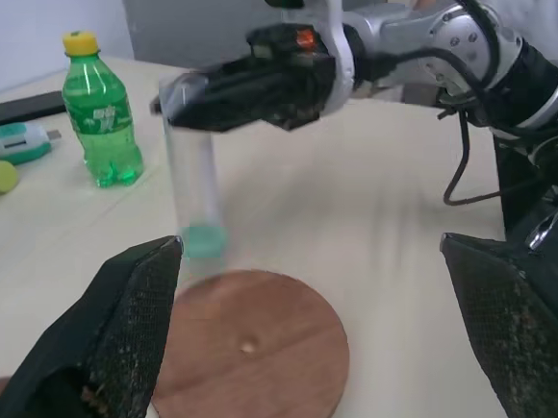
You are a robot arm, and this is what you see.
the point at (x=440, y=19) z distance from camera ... 253 mm
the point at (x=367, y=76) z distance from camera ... 267 mm
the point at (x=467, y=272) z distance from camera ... 88 mm
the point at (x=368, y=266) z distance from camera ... 321 mm
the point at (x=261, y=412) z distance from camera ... 216 mm
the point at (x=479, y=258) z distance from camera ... 82 mm
